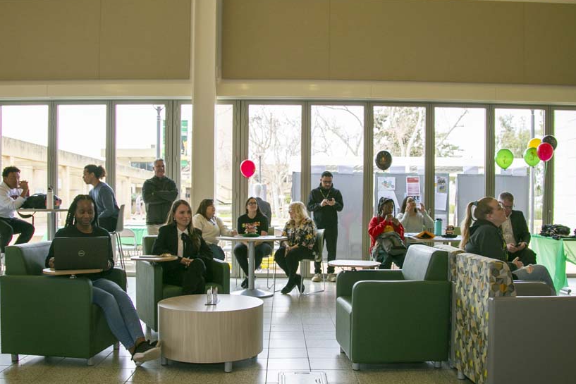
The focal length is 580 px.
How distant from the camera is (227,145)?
9.27m

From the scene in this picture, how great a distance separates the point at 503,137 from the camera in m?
9.57

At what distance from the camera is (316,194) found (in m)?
8.79

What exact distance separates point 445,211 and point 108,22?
6130 millimetres

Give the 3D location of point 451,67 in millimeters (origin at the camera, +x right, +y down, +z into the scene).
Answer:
(2564, -1940, 9264)

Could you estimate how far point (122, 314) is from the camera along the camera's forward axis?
14.5 ft

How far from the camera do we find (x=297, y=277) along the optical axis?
7755mm

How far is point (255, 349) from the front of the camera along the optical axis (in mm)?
4355

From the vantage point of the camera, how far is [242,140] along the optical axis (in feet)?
30.4

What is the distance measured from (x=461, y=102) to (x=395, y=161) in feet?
4.60

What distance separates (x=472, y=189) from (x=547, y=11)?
302 centimetres

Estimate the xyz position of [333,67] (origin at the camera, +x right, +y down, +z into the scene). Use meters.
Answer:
(0.71, -1.93, 9.16)

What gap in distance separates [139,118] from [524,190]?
6.36 m

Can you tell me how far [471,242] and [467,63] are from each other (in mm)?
5612

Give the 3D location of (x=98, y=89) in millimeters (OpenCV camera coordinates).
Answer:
(-2951, -1597, 9162)

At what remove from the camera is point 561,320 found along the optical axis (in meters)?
3.55

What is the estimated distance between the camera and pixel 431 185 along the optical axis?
9465 millimetres

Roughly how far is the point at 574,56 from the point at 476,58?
1593mm
